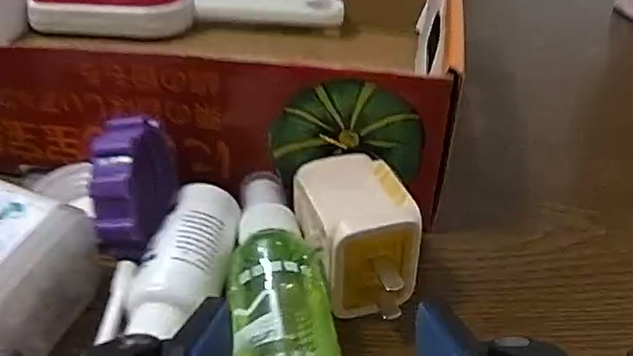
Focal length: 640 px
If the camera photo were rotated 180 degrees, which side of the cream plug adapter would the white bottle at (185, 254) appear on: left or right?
Right.
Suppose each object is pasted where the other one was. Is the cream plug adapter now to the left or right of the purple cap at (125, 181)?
Left.
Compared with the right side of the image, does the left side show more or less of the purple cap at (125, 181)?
More.
